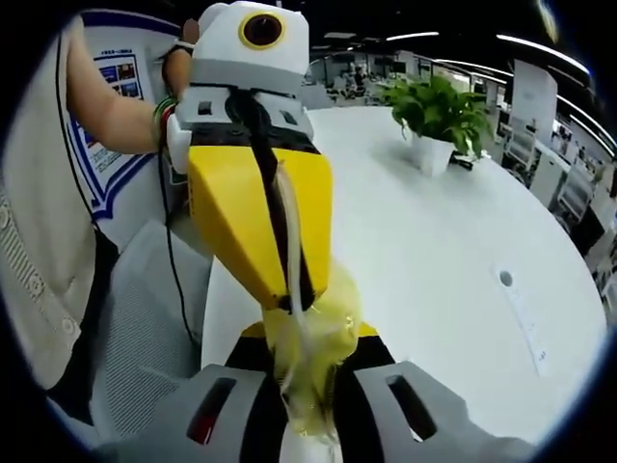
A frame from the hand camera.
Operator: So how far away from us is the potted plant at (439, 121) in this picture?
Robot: 41.6 centimetres.
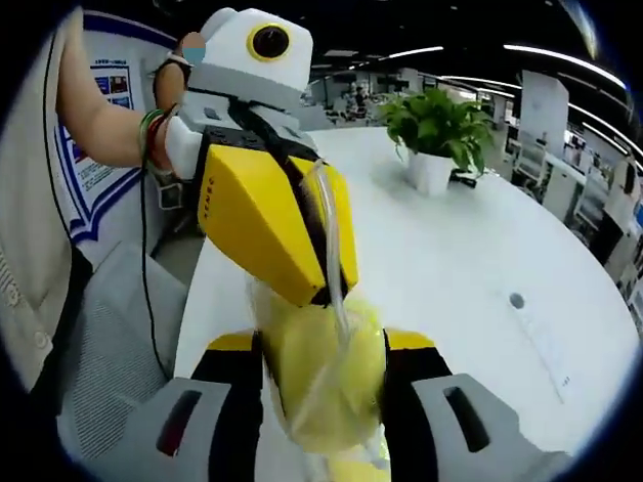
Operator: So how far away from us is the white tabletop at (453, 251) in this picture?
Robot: 40.1 centimetres.
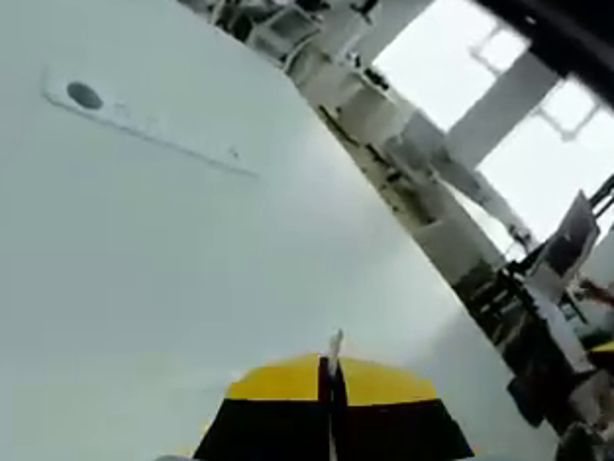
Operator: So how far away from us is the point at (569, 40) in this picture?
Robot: 346.1 centimetres.
